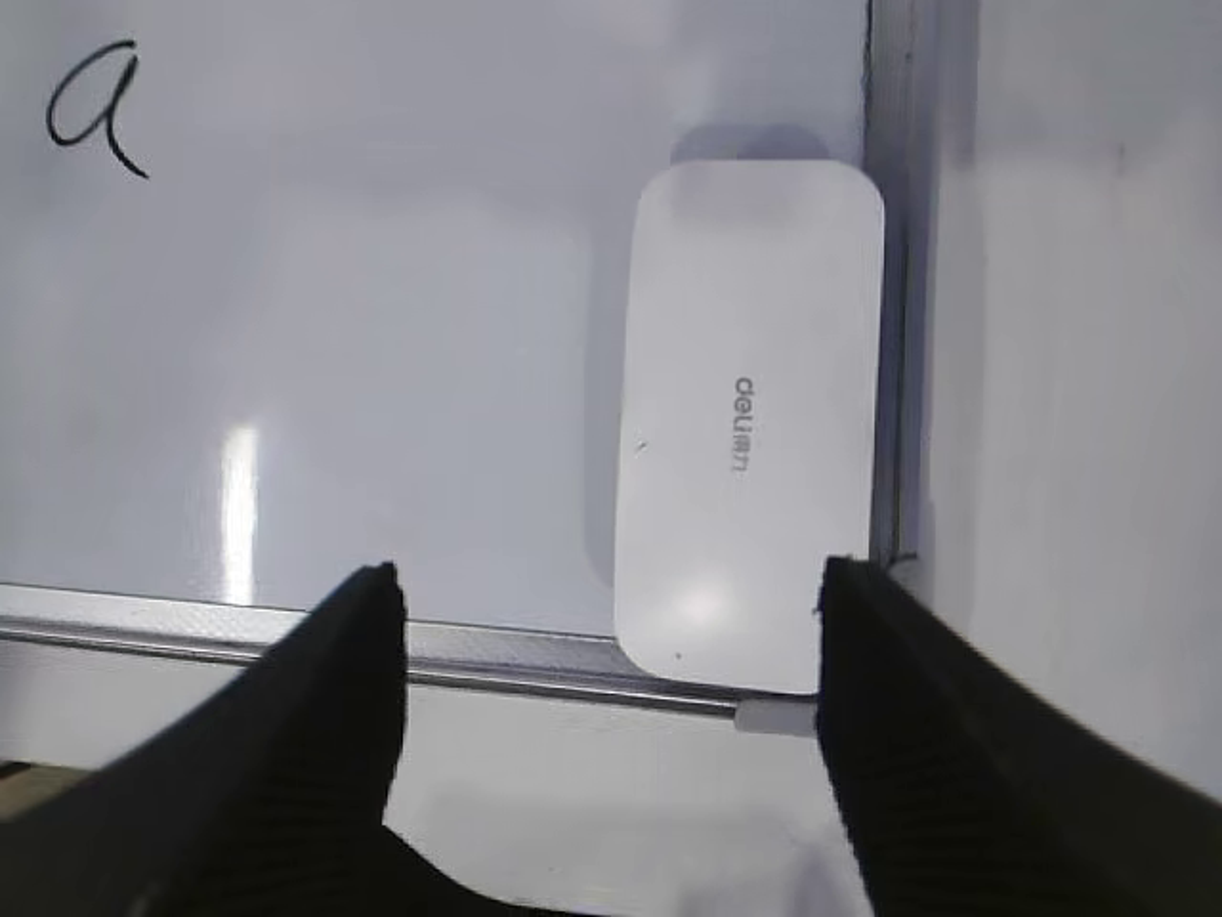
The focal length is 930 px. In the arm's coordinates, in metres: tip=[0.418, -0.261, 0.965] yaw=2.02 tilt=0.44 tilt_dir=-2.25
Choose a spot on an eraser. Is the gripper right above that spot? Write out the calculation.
Eraser: at (749, 430)
Where the gripper would land: (686, 512)
Gap right in the picture ~ 0.015 m
Gap up in the picture ~ 0.020 m
Picture right, in the arm's axes = (cos(yaw), sin(yaw)) = (cos(2.02), sin(2.02)) = (-0.434, 0.901)
Picture up, in the arm's axes = (-sin(yaw), cos(yaw)) = (-0.901, -0.434)
Move = gap right * picture right + gap up * picture up = 0.015 * (-0.434, 0.901) + 0.020 * (-0.901, -0.434) = (-0.025, 0.005) m
New position = tip + move = (0.418, -0.261) + (-0.025, 0.005) = (0.393, -0.256) m
Distance to move = sqrt((-0.025)**2 + 0.005**2) = 0.025 m
Lined up (within 0.02 m)? 0.025 >= 0.02, so no
